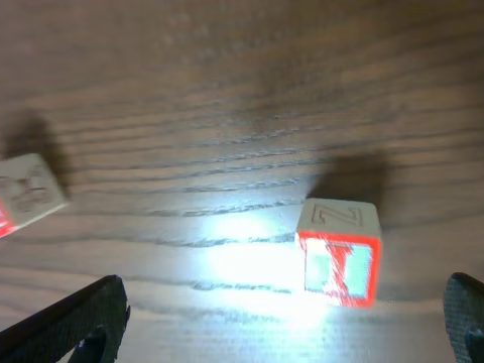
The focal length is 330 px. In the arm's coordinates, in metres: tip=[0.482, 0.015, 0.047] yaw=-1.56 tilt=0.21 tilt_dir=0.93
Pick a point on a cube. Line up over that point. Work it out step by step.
Cube: pixel (338, 236)
Where the gripper would land: (291, 259)
Gap right in the image ≈ 0.016 m
Gap up in the image ≈ 0.010 m
Image right, in the arm's axes = (cos(yaw), sin(yaw)) = (cos(-1.56), sin(-1.56)) = (0.011, -1.000)
Image up, in the arm's axes = (-sin(yaw), cos(yaw)) = (1.000, 0.011)
Move = gap right * image right + gap up * image up = 0.016 * (0.011, -1.000) + 0.010 * (1.000, 0.011) = (0.010, -0.016) m
New position = tip + move = (0.482, 0.015) + (0.010, -0.016) = (0.492, -0.001) m
Length of the move = sqrt(0.010^2 + (-0.016)^2) = 0.019 m
Lined up to begin with (within 0.02 m)? 0.019 < 0.02, so yes
